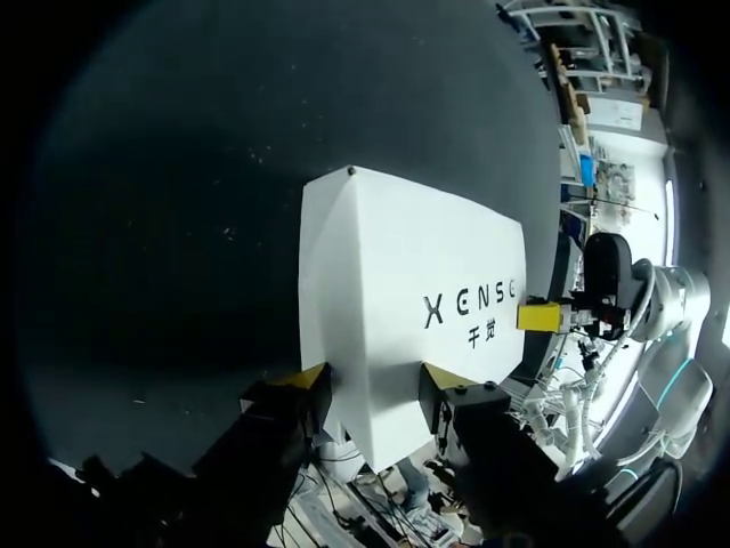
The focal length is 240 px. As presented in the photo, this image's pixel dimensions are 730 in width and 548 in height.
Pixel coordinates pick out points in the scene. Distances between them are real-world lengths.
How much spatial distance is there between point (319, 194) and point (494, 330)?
15.5 cm

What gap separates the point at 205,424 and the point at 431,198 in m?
0.19

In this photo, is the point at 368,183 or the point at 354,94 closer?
the point at 368,183

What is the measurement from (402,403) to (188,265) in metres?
0.12

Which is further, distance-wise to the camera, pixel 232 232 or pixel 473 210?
pixel 473 210

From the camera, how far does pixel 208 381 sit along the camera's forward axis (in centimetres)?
10.2

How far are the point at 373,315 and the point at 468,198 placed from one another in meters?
0.17

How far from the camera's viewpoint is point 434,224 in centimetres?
11.8

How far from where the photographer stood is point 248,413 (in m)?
0.07

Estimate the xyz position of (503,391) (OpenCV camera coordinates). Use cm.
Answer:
(4.7, 4.0, 7.2)

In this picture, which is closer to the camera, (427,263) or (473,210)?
(427,263)

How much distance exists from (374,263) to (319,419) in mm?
72

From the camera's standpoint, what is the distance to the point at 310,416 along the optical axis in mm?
82

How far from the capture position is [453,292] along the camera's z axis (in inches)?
5.11

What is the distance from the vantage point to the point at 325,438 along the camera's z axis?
0.545 feet

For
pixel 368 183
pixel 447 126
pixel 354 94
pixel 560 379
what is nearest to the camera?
pixel 368 183

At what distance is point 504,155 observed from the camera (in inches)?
9.56

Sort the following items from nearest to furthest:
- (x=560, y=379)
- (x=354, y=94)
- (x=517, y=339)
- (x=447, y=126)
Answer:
(x=354, y=94)
(x=447, y=126)
(x=517, y=339)
(x=560, y=379)

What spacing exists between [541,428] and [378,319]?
71.09 inches

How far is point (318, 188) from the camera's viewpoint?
106mm

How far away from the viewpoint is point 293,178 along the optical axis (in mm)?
111

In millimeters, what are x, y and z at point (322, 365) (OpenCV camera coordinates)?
(-25, 39, 106)

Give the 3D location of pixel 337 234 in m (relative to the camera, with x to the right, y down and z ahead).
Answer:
(-0.016, -0.020, 0.101)
